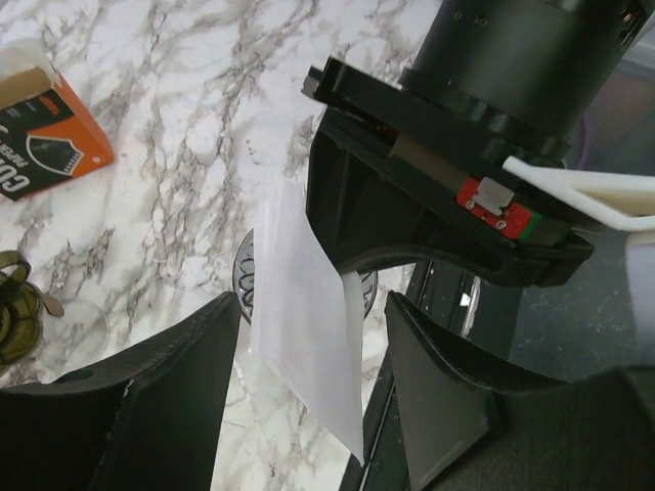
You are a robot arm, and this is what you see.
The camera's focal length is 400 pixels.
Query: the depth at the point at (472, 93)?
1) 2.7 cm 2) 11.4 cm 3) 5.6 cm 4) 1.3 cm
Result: 2
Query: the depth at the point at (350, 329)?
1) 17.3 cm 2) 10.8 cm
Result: 1
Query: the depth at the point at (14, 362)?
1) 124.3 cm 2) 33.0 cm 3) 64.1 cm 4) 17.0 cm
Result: 2
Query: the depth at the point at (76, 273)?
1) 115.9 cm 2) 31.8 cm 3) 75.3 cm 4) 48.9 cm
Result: 4
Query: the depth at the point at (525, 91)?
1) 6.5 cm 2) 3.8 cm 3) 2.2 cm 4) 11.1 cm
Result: 4
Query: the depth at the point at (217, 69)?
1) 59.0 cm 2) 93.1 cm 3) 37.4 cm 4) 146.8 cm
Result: 1
